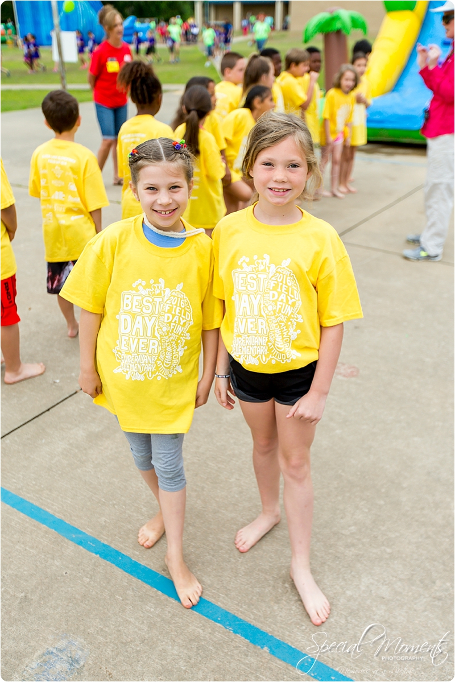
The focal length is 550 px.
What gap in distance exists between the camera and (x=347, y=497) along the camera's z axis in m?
2.52

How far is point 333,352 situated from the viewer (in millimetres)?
1780

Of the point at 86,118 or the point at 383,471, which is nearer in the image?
the point at 383,471

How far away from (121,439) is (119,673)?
1241 mm

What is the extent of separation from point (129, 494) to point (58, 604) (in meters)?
0.60

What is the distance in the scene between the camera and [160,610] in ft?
6.57

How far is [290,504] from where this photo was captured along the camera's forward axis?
2027 mm

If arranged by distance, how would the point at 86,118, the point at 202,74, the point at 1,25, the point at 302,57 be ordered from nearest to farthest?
the point at 302,57 < the point at 1,25 < the point at 86,118 < the point at 202,74

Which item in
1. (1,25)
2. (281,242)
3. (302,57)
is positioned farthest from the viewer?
(1,25)

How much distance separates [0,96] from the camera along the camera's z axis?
1411 centimetres

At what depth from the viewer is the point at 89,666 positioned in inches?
71.1

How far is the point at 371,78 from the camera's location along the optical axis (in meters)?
9.75

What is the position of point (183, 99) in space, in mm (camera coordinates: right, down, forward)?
(-308, -1691, 3824)

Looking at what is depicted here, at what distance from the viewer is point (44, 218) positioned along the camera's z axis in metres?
3.45

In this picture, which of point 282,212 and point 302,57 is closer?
point 282,212

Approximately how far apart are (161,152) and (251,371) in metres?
0.76

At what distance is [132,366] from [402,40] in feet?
34.3

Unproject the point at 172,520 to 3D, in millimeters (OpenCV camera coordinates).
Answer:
(-208, 683, 2076)

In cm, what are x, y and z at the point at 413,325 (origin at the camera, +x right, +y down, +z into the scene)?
(136, -11, 401)

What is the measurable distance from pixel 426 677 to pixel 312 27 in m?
8.90

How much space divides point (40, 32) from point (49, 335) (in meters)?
7.44

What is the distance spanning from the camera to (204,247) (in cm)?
183

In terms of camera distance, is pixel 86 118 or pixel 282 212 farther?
pixel 86 118
